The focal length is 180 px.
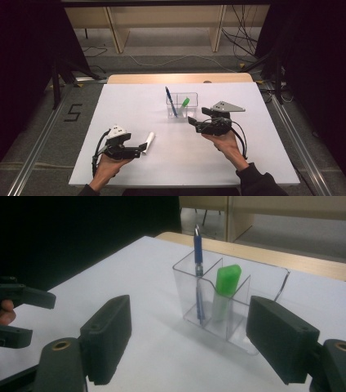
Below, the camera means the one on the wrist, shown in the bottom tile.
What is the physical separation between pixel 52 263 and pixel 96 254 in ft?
0.712

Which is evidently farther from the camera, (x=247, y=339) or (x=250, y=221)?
(x=250, y=221)

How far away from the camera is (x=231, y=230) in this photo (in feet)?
5.774

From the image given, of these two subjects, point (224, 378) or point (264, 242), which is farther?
point (264, 242)

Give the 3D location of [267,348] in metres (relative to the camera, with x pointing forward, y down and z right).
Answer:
(0.083, 0.025, 0.044)

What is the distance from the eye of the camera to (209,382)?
218mm

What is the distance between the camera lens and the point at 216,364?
23.3cm

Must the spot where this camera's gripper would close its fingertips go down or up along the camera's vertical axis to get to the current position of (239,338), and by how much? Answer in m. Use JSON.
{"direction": "down", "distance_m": 0.052}

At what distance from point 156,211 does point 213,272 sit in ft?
3.734

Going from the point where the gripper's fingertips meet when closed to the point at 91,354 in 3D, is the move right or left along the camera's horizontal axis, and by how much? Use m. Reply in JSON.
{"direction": "left", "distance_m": 0.039}

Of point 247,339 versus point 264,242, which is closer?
point 247,339

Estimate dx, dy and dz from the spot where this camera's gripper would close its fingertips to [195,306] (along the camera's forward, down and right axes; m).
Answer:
(0.144, 0.012, 0.024)

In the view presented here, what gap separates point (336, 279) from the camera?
0.316m

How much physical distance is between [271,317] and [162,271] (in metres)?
0.358

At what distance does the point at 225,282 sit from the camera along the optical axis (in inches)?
7.43

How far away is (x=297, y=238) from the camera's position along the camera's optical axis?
1.777m

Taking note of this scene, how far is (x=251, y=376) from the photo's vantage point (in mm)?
215

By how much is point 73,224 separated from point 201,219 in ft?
6.593

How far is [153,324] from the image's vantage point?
0.994 ft

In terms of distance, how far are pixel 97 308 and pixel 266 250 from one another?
43.8 centimetres

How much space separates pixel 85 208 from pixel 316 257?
1.776 meters

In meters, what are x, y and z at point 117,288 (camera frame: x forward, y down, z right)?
(0.401, -0.012, -0.126)

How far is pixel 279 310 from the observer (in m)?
0.079

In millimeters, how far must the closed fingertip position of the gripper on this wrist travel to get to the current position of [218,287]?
99

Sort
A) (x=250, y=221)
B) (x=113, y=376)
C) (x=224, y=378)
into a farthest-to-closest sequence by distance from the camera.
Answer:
(x=250, y=221), (x=113, y=376), (x=224, y=378)

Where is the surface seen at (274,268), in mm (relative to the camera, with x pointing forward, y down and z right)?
(208, -29, 120)

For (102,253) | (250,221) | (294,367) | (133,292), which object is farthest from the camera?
(250,221)
